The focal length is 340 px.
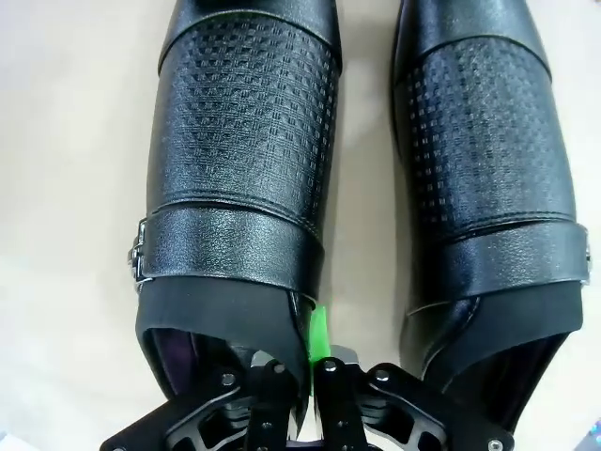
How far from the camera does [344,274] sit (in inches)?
7.68

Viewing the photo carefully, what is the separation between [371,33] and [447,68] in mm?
51

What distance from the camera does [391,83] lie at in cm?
15.3

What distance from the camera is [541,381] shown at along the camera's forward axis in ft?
0.75

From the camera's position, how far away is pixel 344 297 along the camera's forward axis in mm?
201

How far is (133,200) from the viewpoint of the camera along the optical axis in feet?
0.60

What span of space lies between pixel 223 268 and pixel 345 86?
0.359 ft

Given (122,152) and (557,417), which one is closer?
(122,152)

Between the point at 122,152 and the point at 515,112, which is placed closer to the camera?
the point at 515,112

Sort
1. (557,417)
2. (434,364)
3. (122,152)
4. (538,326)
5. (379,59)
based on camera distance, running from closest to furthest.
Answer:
1. (538,326)
2. (434,364)
3. (379,59)
4. (122,152)
5. (557,417)

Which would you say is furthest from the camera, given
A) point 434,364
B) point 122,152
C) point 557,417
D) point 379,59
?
point 557,417

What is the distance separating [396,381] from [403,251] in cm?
10.4

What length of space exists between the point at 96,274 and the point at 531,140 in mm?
257

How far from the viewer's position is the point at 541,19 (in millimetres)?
130

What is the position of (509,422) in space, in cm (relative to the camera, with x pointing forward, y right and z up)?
(12.9, 10.5, -9.5)

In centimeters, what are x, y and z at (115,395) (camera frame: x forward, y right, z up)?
(25.7, -16.9, -14.9)

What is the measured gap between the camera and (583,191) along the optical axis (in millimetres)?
166

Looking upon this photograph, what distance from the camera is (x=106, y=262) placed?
0.20 m

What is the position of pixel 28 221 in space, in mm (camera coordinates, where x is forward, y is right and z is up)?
(195, -199, 8)

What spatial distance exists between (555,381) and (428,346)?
0.24 metres

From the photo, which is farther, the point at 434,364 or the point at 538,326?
the point at 434,364

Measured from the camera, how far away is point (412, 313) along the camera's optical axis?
0.14 m

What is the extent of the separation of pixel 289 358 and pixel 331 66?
0.11 meters
